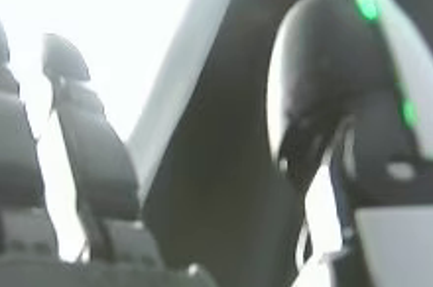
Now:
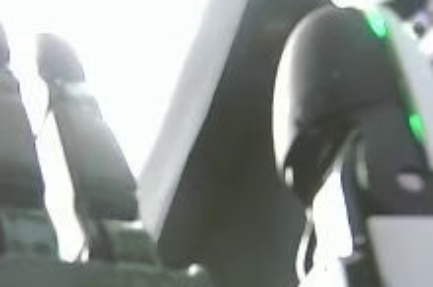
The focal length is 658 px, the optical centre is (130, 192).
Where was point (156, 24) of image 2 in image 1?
[145, 0]
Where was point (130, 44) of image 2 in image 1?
[119, 19]
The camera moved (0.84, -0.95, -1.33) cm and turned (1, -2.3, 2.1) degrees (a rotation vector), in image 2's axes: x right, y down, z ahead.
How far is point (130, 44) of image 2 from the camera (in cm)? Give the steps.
Same point in image 1: (119, 19)
Lens distortion: small
Corrected for the turn = (119, 19) rotated by (-1, 2.3, -2.1) degrees = (139, 31)
Parallax in y = 31 - 44 = -13 px
Pixels from centre = 31 - 192 = -161 px
Depth = (focal length × move down - pixels from centre × move ahead) / parallax = (658 × (-0.95) - (-161) × (-1.33)) / (-13) = (-625.1 - 214.13) / (-13) = -839.23 / (-13) = 64.6 cm
